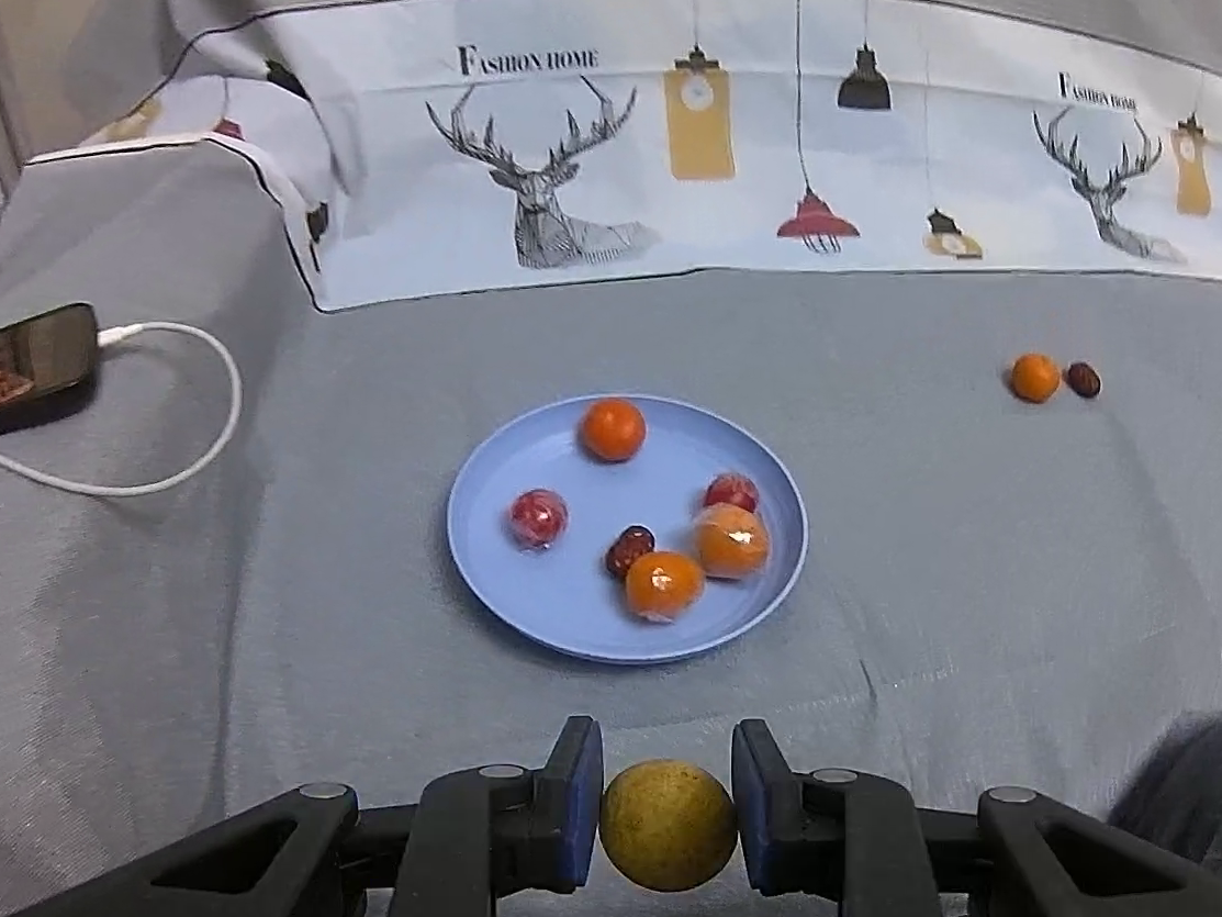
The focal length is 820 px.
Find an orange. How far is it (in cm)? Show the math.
Location: (668, 582)
Endpoints: (633, 612), (687, 558)
Size in pixels = sqrt((687 - 633)^2 + (612 - 558)^2) = 76 px
Real size ≈ 3.9 cm
Depth = focal length * real size / size in pixels = 820 * 3.9 / 76 = 42.1 cm
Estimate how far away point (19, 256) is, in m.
0.363
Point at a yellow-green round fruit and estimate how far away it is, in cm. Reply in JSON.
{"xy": [668, 825], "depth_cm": 12.4}
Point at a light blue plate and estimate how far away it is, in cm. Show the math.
Location: (558, 596)
Endpoints: (448, 530), (807, 530)
Size in pixels = 807 - 448 = 359 px
Real size ≈ 19.6 cm
Depth = focal length * real size / size in pixels = 820 * 19.6 / 359 = 44.8 cm
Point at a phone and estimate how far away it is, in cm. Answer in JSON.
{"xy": [26, 373], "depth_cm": 27.6}
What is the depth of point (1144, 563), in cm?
46.3
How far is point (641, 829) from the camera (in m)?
0.124
